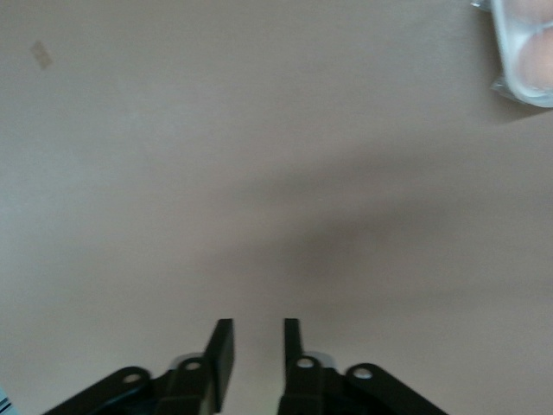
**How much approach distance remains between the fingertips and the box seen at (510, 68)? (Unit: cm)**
9.0

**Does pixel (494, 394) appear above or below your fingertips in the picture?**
below

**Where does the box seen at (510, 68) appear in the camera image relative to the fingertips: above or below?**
above

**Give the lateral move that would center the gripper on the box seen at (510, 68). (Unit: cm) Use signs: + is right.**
17.7

